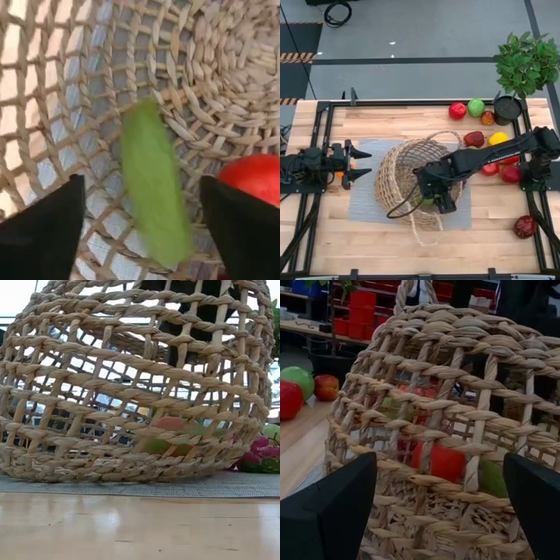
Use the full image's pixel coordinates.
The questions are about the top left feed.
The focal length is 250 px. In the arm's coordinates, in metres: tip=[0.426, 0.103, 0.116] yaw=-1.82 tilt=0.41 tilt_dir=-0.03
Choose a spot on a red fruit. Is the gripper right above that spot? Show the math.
Red fruit: at (275, 190)
Going straight down, the gripper lands at: (147, 170)
Error right in the picture ≈ 0.084 m
Error up in the picture ≈ -0.012 m
Picture right, in the arm's axes = (cos(yaw), sin(yaw)) = (cos(-1.82), sin(-1.82)) = (-0.247, -0.969)
Picture up, in the arm's axes = (-sin(yaw), cos(yaw)) = (0.969, -0.247)
Move = error right × picture right + error up × picture up = 0.084 × (-0.247, -0.969) + (-0.012) × (0.969, -0.247) = (-0.032, -0.078) m
Target = tip + move = (0.426, 0.103) + (-0.032, -0.078) = (0.394, 0.025) m
Length of the move = √((-0.032)² + (-0.078)²) = 0.084 m
Lined up (within 0.02 m)? 0.084 ≥ 0.02, so no
